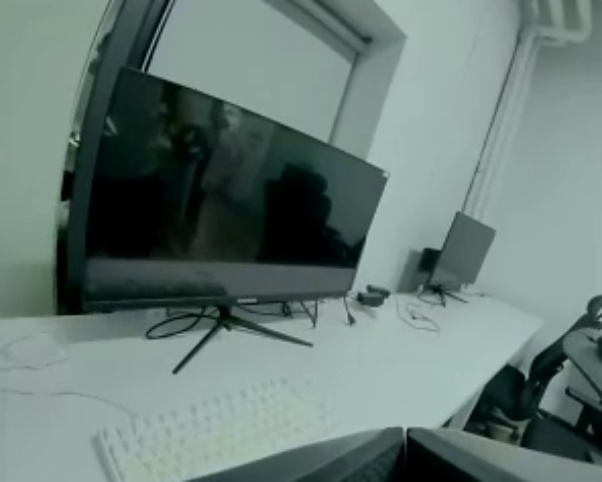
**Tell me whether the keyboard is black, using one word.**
No

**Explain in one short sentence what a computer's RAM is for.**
RAM temporarily holds the data and programs a computer is currently using.

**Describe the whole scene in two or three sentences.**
A long white desk runs along a pale wall beneath a window, with dark-screened monitors, loose cables and a white keyboard on it. Dark chairs are partly visible at the right, and pipes run up the wall in the background. The dark gripper shows at the bottom edge of the tilted, greenish view.

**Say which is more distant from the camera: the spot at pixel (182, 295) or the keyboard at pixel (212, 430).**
The spot at pixel (182, 295).

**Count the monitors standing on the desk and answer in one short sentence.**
There are two monitors on the desk.

